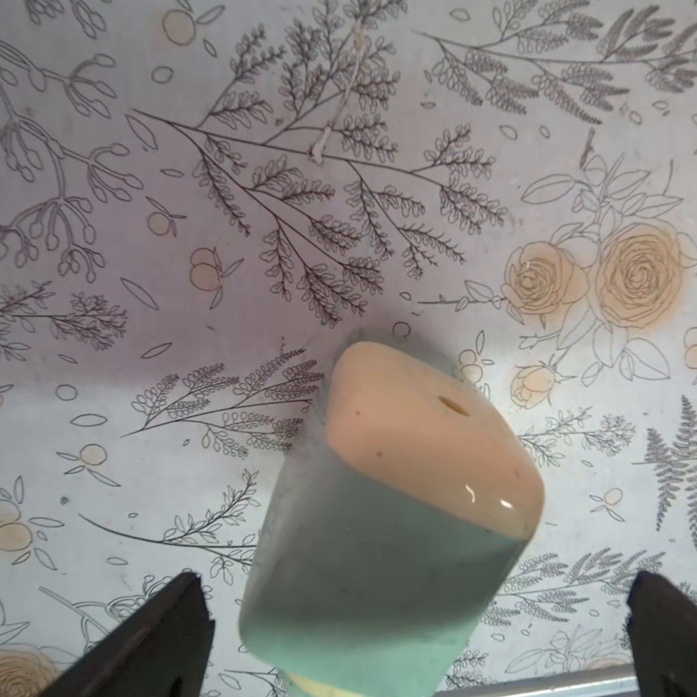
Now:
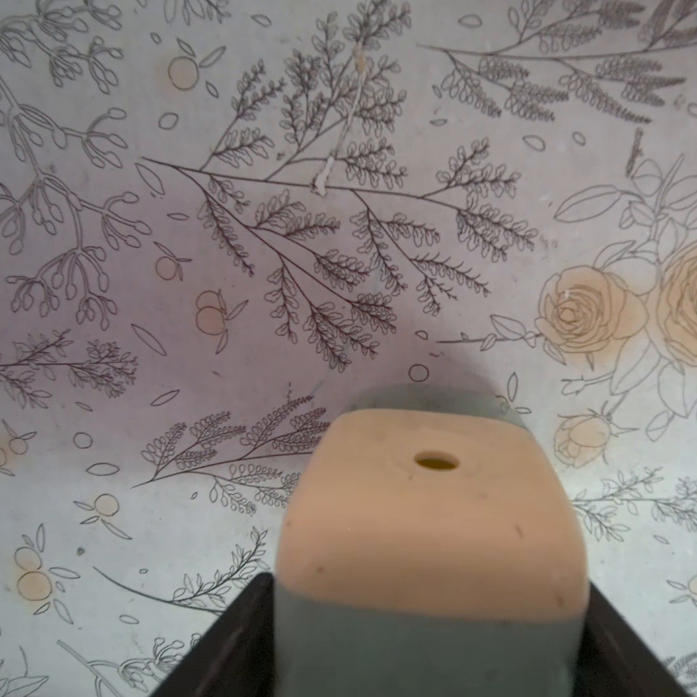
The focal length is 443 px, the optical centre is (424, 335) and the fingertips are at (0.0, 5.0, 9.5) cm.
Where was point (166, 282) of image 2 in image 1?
[158, 237]
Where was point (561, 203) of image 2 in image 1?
[527, 187]
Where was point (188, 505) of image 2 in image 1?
[180, 452]
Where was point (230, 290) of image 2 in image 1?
[225, 248]
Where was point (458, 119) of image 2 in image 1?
[445, 104]
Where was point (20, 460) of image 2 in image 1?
out of view
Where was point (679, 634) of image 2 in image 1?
[595, 536]
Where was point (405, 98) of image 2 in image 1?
[399, 79]
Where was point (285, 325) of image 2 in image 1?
[279, 283]
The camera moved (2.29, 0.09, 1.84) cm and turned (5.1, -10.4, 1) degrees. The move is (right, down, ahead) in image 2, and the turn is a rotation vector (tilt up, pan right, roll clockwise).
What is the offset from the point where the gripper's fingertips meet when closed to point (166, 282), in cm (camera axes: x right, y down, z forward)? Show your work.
Same point in image 1: (158, 237)
Lens distortion: small
Without the rotation = (158, 237) rotated by (-5.1, 10.4, -1) degrees = (259, 288)
Disparity in x = 259 - 166 = 93 px
Pixels from centre = 259 - 424 = -165 px
Depth = (focal length · move right - pixels from centre · move ahead) / disparity = (443 · 2.29 - (-165) · 1.84) / 93 = (1014.47 - (-303.6)) / 93 = 1318.07 / 93 = 14.2 cm
Right of the camera = (x - centre x) · depth / focal length = (166 - 424) · 14.2 / 443 = -8.3 cm
Down from the camera = (y - centre y) · depth / focal length = (282 - 335) · 14.2 / 443 = -1.7 cm
Offset = (right, down, depth) - fingertips = (-8.3, -1.7, 14.2) - (0.0, 5.0, 9.5) = (-8.3, -6.7, 4.7) cm
If I closed now, would that point be between the fingertips? no
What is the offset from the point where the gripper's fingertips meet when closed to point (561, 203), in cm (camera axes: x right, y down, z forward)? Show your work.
Same point in image 1: (527, 187)
Lens distortion: small
Without the rotation = (527, 187) rotated by (-5.1, 10.4, -1) degrees = (610, 220)
Disparity in x = 610 - 561 = 49 px
Pixels from centre = 610 - 424 = 186 px
Depth = (focal length · move right - pixels from centre · move ahead) / disparity = (443 · 2.29 - 186 · 1.84) / 49 = (1014.47 - 342.24) / 49 = 672.23 / 49 = 13.7 cm
Right of the camera ≈ 4.2 cm
Down from the camera ≈ -3.8 cm
Offset = (right, down, depth) - fingertips = (4.2, -3.8, 13.7) - (0.0, 5.0, 9.5) = (4.2, -8.8, 4.2) cm
If I closed now, would that point be between the fingertips? no
